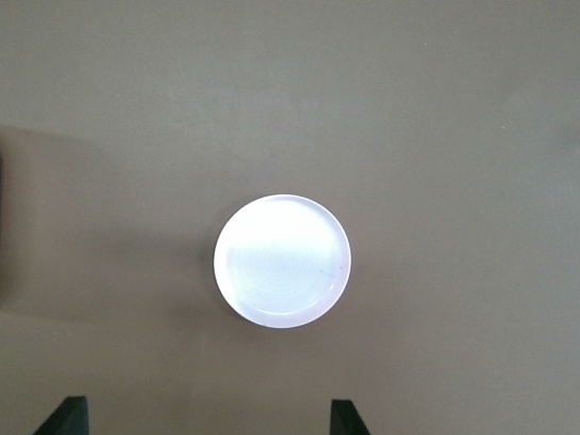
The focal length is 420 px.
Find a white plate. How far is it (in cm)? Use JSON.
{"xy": [282, 251], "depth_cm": 57.2}
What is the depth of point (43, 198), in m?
0.563
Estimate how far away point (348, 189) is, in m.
0.558
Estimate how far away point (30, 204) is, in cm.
56.5
